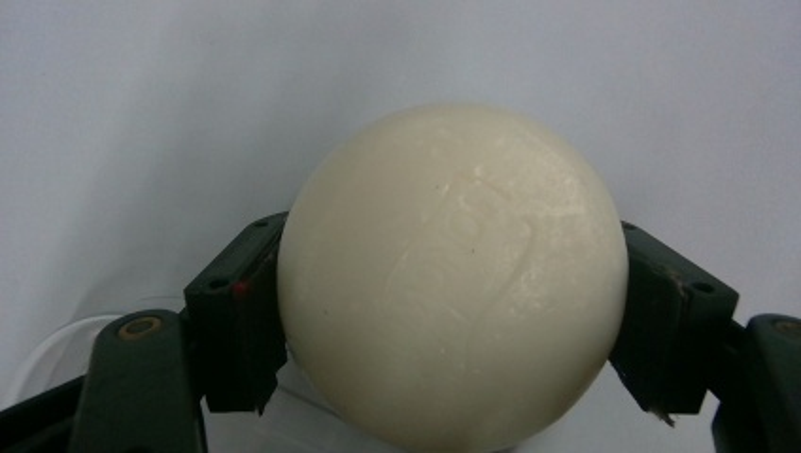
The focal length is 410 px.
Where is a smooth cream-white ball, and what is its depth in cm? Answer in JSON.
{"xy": [454, 261], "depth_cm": 6.5}
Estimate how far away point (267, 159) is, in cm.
11.1
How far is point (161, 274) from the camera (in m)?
0.11
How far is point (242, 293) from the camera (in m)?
0.07
